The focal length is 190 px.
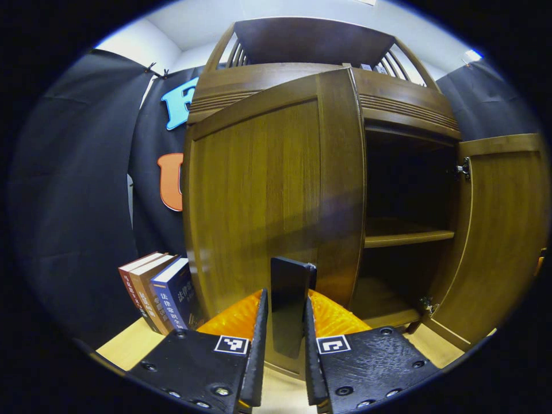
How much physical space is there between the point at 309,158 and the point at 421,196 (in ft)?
1.478

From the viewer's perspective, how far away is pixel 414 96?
9.02 inches

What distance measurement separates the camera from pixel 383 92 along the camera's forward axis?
238mm

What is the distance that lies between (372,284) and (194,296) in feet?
1.906

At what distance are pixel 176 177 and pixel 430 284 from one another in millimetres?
1053

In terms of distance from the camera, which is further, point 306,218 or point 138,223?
point 138,223

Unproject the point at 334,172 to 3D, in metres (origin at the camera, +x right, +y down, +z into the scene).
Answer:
(0.043, -0.029, 0.129)

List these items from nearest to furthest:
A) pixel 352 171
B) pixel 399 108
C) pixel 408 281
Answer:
pixel 352 171
pixel 399 108
pixel 408 281

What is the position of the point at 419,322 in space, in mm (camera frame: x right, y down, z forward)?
(370, 349, 274)

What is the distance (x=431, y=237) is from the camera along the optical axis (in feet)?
0.852

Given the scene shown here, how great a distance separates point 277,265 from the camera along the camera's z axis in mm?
125

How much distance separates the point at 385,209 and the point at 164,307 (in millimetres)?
741

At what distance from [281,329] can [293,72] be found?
41.4 centimetres

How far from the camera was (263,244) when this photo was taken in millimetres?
185

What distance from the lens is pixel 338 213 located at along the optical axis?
12.8cm

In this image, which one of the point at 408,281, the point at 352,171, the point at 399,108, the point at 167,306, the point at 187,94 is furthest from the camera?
the point at 187,94

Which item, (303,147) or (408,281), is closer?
(303,147)

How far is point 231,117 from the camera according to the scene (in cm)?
19.1

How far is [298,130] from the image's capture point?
0.473ft

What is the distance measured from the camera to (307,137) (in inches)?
5.53

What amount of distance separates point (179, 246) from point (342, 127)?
923 millimetres

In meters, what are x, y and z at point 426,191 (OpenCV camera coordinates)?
(0.400, -0.048, 0.368)

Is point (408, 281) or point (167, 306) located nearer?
point (167, 306)
